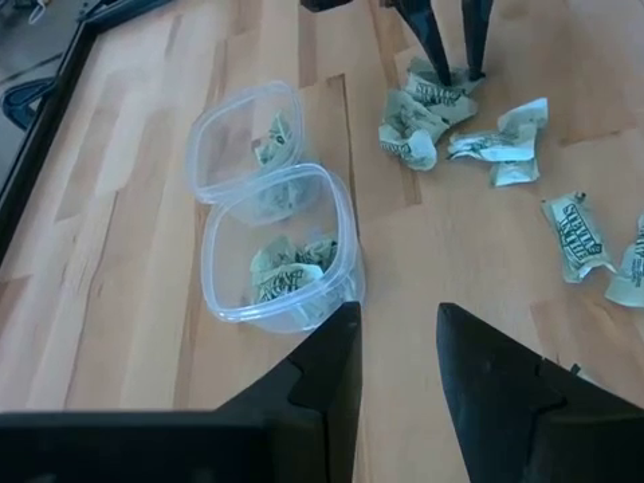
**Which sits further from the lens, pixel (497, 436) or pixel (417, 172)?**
pixel (417, 172)

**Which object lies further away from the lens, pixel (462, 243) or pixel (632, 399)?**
pixel (462, 243)

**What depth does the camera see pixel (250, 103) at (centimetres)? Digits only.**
39.8

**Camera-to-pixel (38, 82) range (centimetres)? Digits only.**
55.8

